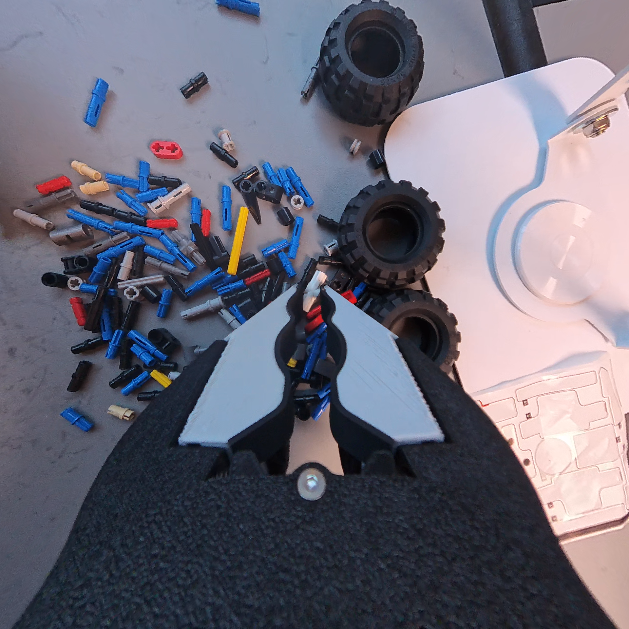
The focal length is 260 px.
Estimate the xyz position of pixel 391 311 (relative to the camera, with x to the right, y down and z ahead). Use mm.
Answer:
(39, -1, 134)

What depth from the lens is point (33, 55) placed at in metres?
0.14

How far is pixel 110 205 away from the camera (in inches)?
5.70

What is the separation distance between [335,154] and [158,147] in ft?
0.33

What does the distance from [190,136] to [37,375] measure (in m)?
0.15

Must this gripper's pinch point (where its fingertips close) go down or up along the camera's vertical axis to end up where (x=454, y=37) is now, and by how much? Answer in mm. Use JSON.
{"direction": "up", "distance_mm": 159}

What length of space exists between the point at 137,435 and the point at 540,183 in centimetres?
23.5

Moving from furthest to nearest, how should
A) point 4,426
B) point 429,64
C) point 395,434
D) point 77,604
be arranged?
point 429,64 > point 4,426 > point 395,434 > point 77,604

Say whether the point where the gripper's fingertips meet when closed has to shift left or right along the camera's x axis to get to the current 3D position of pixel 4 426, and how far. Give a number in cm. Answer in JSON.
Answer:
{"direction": "left", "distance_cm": 16.3}

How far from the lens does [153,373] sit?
14.3 centimetres

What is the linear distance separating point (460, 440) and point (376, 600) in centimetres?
3.8

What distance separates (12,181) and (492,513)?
0.24 m

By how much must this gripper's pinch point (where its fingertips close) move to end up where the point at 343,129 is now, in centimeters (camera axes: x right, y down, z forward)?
(1.7, -9.7, 0.6)

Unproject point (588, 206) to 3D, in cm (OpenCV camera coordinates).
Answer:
(17.3, -6.8, 16.6)

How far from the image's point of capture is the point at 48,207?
0.460 ft

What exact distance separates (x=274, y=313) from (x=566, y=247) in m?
0.18

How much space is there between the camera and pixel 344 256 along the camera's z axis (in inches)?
5.56

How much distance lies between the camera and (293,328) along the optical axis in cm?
10.3

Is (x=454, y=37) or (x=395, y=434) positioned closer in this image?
(x=395, y=434)

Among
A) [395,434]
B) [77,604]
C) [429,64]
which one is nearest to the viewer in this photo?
[77,604]

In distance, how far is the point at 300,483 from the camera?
5.2 cm

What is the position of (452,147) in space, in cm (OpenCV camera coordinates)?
(8.4, -10.2, 16.1)

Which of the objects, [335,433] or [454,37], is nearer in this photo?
[335,433]

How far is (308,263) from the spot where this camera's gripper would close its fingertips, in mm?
17

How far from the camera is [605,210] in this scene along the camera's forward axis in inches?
6.63

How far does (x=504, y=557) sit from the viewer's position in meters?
0.04
